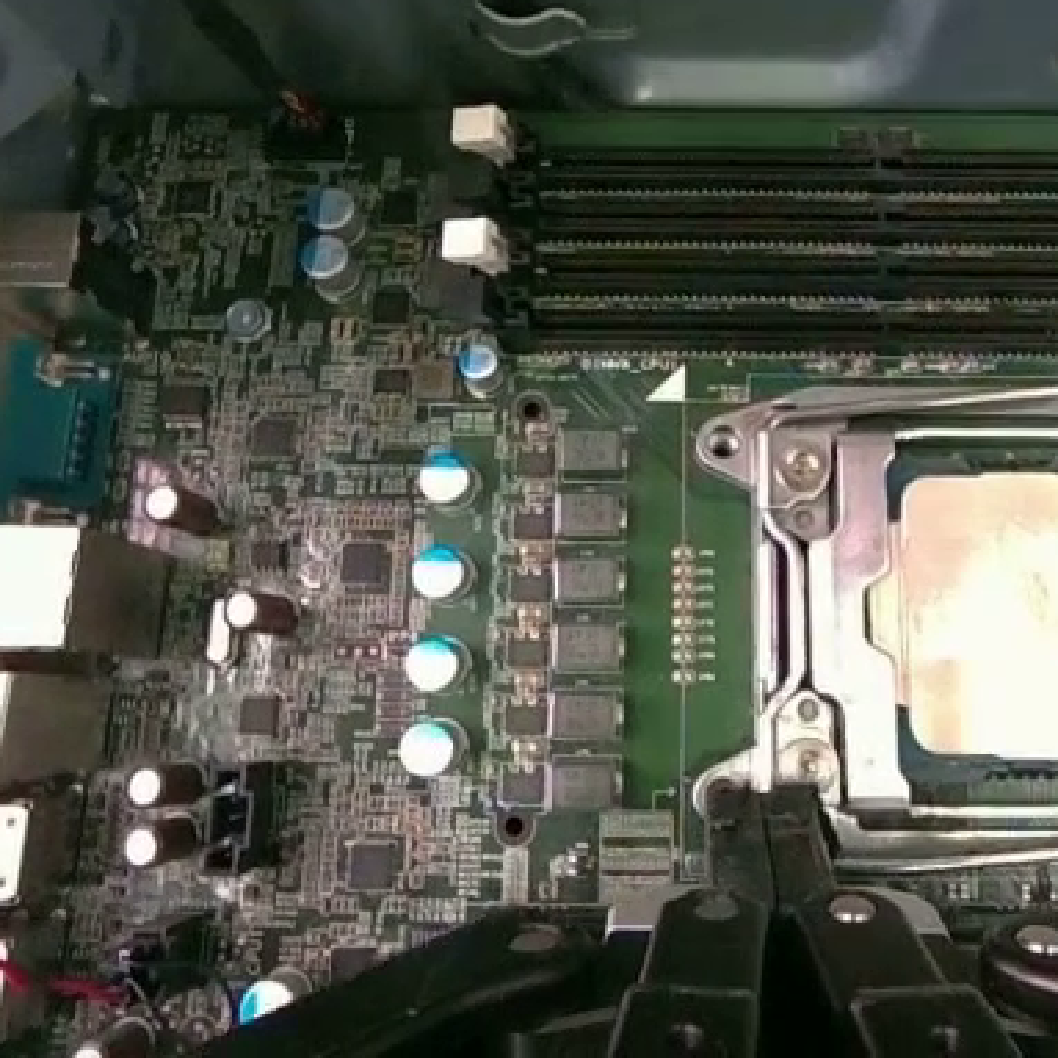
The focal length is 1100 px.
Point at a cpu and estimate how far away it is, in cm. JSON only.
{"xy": [1031, 620], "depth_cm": 16.8}
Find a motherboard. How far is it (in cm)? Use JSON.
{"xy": [313, 559], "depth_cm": 17.8}
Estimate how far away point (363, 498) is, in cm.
18.1
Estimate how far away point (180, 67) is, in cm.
18.4
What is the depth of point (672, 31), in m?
0.187
